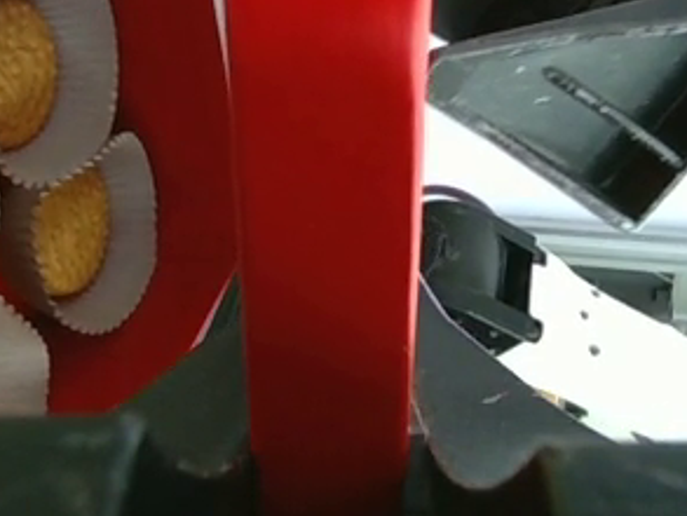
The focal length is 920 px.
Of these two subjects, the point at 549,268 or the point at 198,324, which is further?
the point at 549,268

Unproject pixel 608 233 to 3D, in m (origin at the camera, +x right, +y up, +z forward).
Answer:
(0.250, 0.025, 0.871)

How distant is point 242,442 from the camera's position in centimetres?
7.3

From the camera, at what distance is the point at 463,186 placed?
0.85 metres

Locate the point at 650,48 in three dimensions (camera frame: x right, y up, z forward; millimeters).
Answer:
(82, 56, 239)

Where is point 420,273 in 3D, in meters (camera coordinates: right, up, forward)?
(0.039, -0.007, 0.471)

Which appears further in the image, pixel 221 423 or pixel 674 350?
pixel 674 350

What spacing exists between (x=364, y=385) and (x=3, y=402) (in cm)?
24.5

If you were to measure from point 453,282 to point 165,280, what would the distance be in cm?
18.0

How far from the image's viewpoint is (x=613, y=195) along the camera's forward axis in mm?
260

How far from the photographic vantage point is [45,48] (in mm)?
291

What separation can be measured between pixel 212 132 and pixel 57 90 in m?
0.06

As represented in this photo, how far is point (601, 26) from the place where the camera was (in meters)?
0.23

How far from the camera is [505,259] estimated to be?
0.49m

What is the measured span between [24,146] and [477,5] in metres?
0.17

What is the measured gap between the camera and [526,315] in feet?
1.58

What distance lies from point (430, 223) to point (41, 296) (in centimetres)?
24.3

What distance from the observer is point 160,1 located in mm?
301

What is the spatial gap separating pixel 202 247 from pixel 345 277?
0.954ft

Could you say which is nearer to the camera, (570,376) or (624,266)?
(570,376)

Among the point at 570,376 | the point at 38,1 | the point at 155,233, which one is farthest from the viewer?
the point at 570,376

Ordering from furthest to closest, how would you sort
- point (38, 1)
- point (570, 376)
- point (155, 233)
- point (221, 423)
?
point (570, 376)
point (155, 233)
point (38, 1)
point (221, 423)

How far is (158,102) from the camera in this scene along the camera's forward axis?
0.33 m
